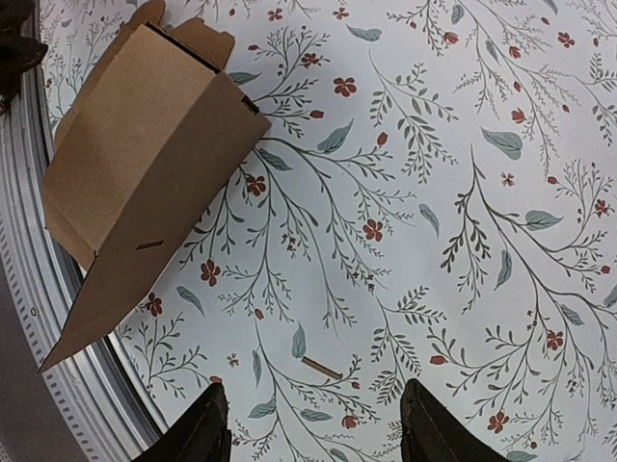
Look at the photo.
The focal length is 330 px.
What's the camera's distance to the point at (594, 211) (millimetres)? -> Maybe 183 millimetres.
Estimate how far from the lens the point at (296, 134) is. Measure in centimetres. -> Roughly 22.7 centimetres.
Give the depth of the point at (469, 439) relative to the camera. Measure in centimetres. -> About 5.7 centimetres.
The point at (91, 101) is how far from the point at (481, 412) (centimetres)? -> ~32.1 centimetres
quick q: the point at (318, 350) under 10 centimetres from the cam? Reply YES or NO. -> NO.
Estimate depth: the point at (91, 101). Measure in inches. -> Depth: 5.3 inches.
